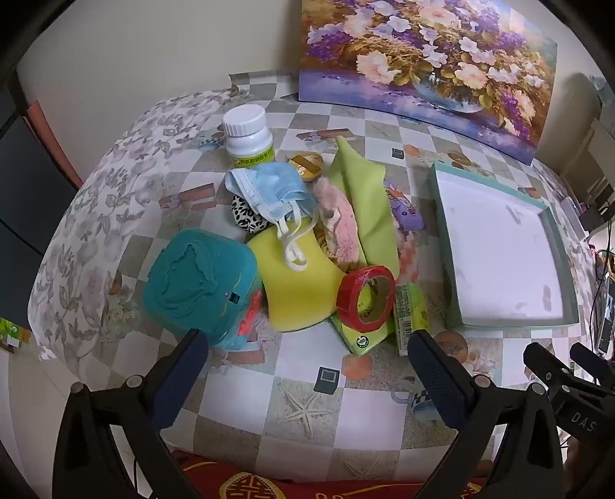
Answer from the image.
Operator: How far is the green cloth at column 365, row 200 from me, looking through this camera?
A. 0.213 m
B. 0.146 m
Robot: A
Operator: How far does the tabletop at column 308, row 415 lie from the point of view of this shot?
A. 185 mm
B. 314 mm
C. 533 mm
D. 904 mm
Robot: A
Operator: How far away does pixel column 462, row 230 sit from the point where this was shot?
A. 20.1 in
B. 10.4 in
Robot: B
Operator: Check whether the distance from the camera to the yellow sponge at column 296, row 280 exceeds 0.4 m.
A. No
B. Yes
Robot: A
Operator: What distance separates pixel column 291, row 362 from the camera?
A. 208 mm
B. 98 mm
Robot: A
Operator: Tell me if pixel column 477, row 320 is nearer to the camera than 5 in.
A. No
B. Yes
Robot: A
